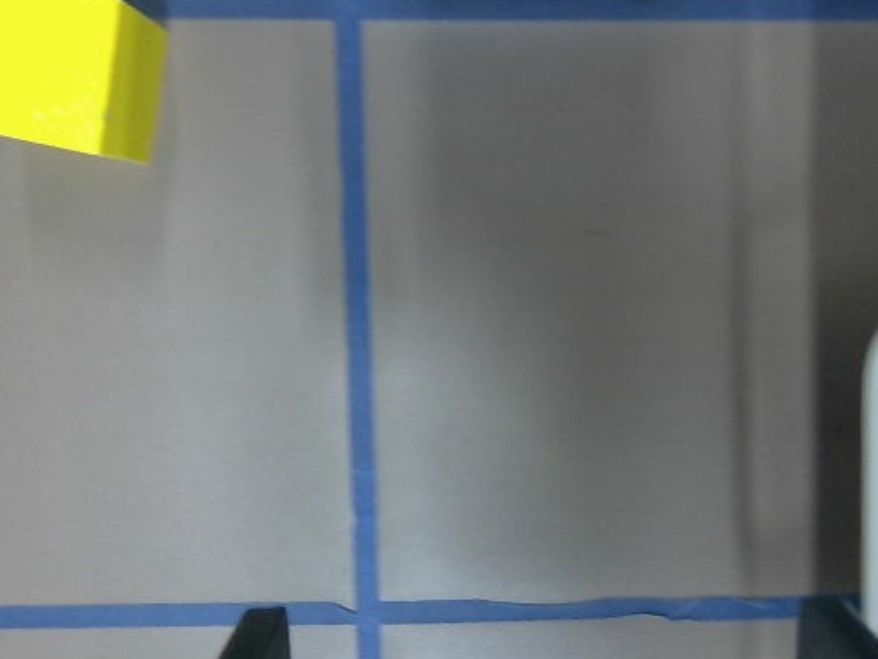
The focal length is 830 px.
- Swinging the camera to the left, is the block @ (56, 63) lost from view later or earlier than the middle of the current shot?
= later
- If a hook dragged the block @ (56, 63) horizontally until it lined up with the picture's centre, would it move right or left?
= right
